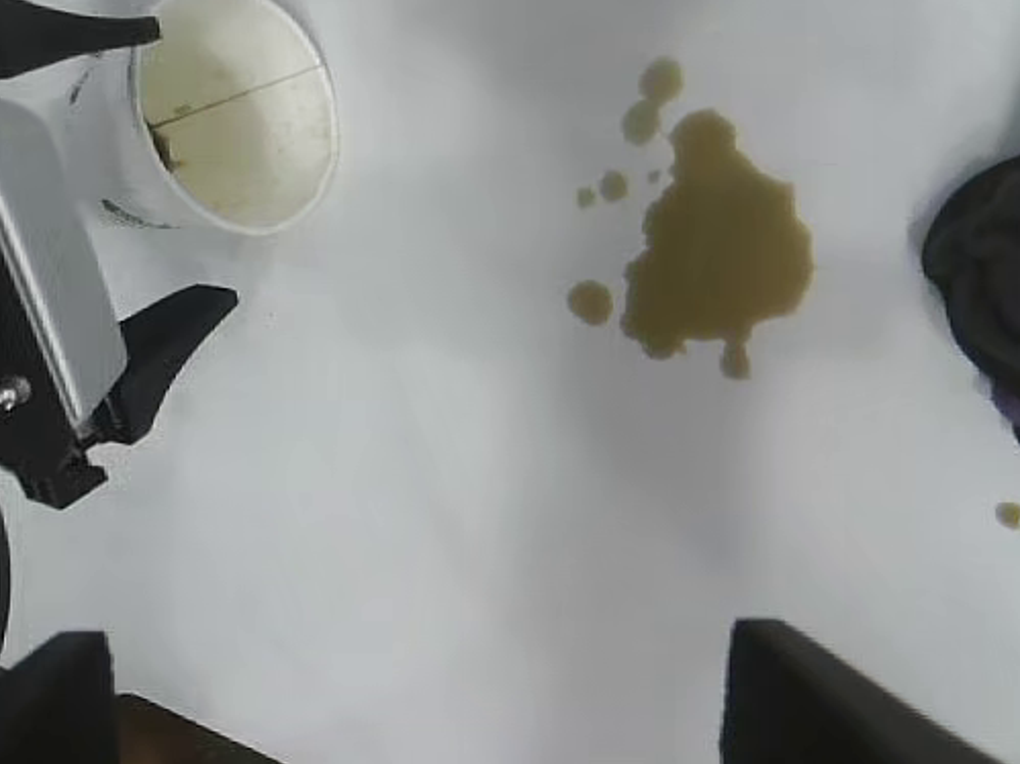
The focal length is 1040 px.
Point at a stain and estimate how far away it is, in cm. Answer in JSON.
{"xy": [726, 264], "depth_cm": 31.7}
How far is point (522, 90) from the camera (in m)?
0.349
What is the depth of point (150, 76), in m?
0.370
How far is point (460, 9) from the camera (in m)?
0.358
